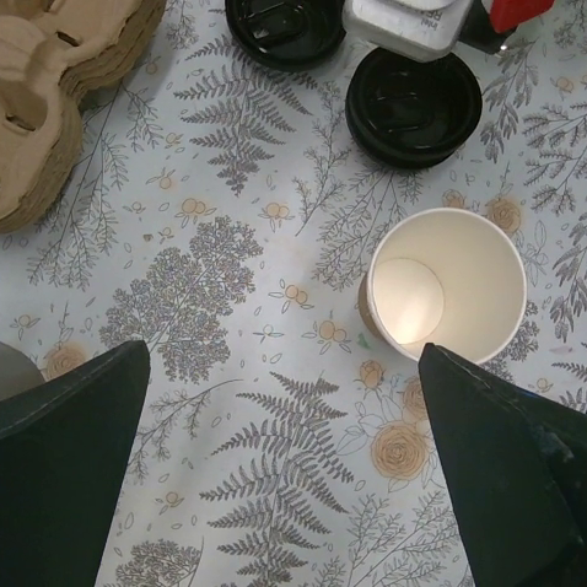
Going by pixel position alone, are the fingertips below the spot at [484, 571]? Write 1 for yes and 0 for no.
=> 0.
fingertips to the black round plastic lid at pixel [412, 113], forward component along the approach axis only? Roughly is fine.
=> 23 centimetres more.
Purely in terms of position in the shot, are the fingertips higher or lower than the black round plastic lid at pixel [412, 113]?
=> The fingertips are lower in the shot.
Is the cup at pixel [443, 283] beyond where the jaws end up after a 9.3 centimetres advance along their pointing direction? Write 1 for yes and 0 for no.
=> 1
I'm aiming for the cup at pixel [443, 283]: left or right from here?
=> Right, I think.
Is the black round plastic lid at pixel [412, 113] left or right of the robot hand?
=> Hmm, right.
